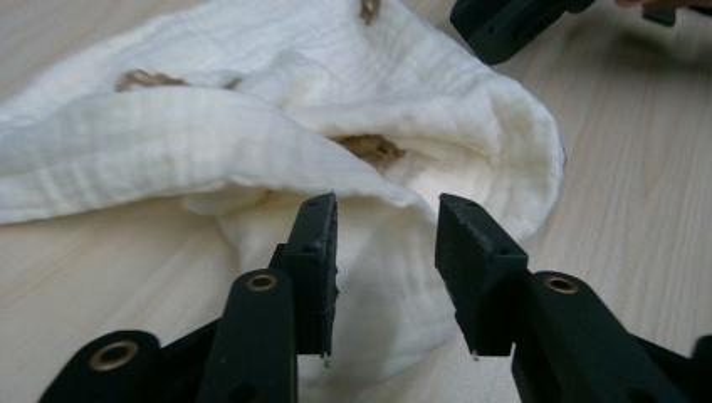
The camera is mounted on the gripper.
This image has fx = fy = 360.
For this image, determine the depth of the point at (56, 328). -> approximately 12.1 cm
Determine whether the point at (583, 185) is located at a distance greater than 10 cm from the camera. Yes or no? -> yes
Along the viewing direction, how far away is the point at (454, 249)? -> approximately 8.9 cm
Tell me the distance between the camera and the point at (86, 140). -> approximately 13.3 cm
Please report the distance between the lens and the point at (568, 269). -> approximately 15.1 cm
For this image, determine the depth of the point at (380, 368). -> approximately 12.3 cm
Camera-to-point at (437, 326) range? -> approximately 11.6 cm
